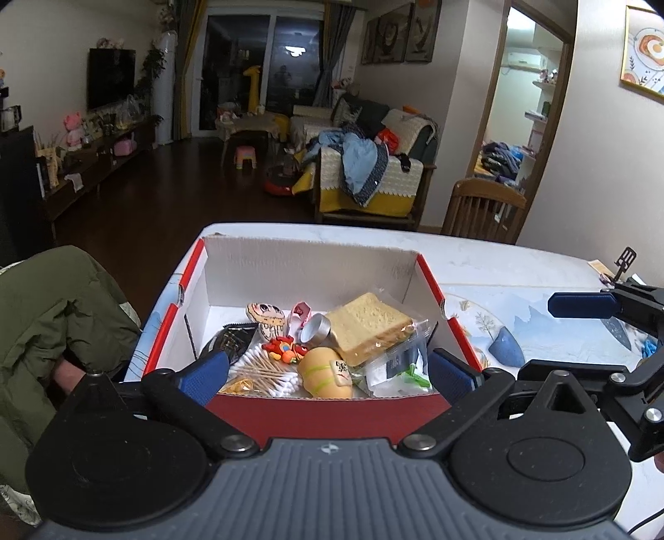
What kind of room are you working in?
It looks like the living area of a home, with a sofa, a television and a dark floor.
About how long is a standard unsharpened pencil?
About 19 centimetres
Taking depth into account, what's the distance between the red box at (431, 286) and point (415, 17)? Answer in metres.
2.97
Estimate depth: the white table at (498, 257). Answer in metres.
0.67
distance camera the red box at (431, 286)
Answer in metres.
0.35
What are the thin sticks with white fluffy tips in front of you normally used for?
They look like cotton swabs, which are used for cleaning small areas or applying things like ointment or makeup.
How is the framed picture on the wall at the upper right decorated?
It shows a cup of coffee with a pale design on top.
